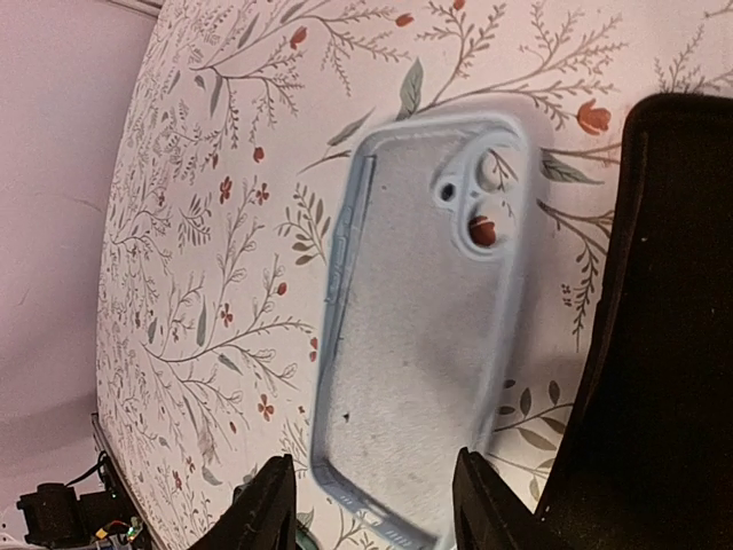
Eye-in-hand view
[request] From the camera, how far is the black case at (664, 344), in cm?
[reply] 8.1 centimetres
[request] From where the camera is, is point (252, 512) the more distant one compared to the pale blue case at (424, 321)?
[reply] No
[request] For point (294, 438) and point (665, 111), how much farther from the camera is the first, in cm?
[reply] 9.9 centimetres
